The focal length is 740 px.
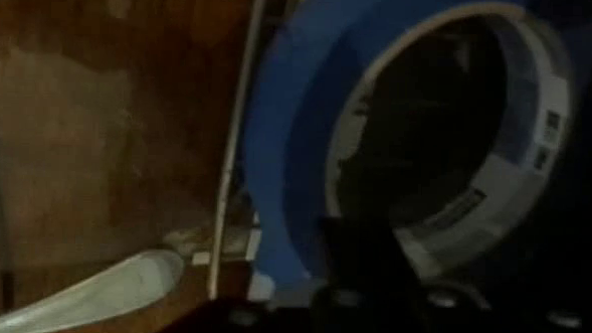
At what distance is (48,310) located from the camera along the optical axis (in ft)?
0.898

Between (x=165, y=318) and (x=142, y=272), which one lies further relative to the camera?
(x=165, y=318)

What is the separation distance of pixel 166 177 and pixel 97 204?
0.028m

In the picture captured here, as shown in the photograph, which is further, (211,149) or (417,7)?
(211,149)

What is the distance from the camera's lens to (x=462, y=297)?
0.133m

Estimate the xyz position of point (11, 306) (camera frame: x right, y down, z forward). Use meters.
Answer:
(-0.109, 0.054, 0.272)

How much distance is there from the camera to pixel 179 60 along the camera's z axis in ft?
0.863

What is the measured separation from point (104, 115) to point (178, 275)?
0.075m

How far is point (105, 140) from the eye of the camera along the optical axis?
0.262m

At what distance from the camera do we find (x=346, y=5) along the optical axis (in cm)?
18.8

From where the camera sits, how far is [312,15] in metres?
0.192

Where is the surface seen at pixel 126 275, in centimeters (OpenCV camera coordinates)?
(-6.6, 4.2, 28.1)

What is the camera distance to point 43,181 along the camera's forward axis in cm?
25.8

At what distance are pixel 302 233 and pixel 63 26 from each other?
0.110 metres

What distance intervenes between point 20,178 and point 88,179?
25 mm

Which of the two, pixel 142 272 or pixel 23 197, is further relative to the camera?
pixel 142 272

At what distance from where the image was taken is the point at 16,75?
9.41 inches

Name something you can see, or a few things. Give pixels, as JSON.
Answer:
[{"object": "wire oven rack", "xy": [257, 30]}]
